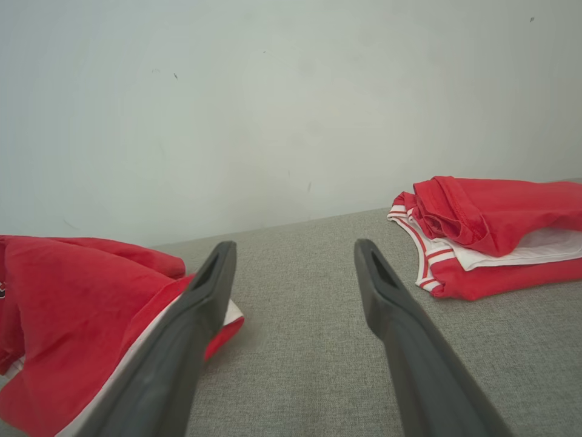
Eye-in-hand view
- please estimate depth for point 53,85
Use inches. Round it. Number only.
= 22
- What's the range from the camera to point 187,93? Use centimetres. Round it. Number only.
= 52
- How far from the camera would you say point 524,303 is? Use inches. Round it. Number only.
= 8
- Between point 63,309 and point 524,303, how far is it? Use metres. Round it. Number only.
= 0.33
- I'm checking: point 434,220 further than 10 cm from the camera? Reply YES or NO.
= YES
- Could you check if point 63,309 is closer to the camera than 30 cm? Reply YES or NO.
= YES
